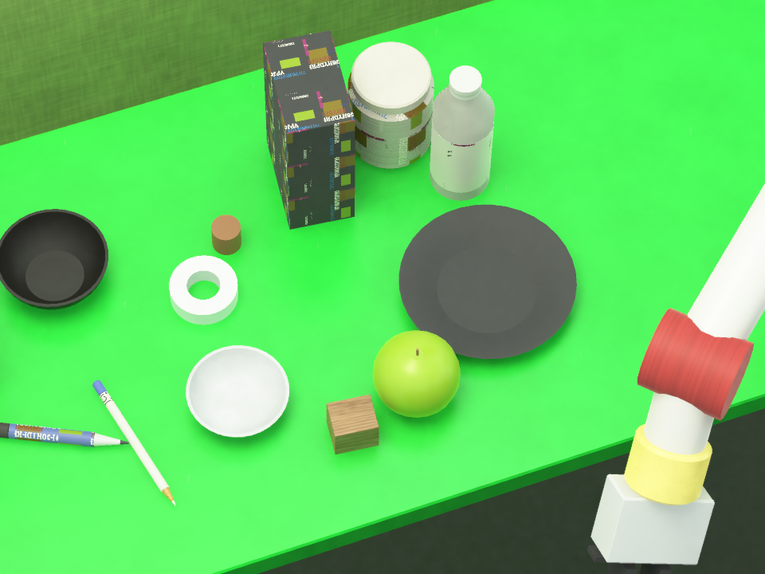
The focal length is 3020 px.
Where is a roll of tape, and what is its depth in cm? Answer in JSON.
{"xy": [209, 306], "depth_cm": 284.3}
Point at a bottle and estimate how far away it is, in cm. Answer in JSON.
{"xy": [461, 136], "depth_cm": 282.6}
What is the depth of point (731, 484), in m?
3.625
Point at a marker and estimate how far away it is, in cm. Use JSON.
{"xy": [56, 435], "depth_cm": 278.0}
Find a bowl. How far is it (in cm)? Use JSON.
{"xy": [52, 258], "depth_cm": 288.4}
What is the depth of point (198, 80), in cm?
333.2
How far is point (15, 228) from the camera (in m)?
2.864
